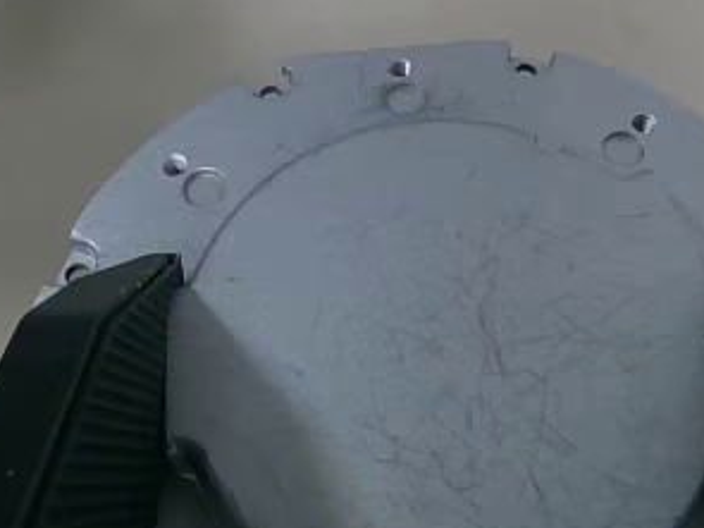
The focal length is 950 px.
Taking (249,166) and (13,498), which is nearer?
(13,498)

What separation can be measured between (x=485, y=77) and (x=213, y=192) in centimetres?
3.5

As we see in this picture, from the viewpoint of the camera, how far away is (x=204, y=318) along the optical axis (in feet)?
0.31

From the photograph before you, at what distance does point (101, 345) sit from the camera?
75mm

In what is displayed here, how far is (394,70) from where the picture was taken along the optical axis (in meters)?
0.11

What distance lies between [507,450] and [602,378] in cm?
1.2

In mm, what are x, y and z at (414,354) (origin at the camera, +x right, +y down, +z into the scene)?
(6, 9, 93)

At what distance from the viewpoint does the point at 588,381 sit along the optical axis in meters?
0.09

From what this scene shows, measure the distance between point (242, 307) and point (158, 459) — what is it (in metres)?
0.02

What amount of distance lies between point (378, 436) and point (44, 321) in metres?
0.03

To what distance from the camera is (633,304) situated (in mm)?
95

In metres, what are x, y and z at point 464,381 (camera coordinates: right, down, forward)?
(0.011, 0.011, 0.092)

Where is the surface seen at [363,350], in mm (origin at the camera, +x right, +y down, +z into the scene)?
(1, 8, 93)

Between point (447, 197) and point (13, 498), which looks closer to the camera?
point (13, 498)

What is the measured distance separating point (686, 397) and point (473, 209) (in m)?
0.03

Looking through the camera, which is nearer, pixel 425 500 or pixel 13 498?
pixel 13 498

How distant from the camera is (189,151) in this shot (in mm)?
109

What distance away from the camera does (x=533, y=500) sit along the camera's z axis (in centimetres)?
8.6

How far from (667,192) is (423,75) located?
0.03m

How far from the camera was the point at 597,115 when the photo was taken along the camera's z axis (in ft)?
0.36

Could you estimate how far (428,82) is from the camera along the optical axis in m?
0.11
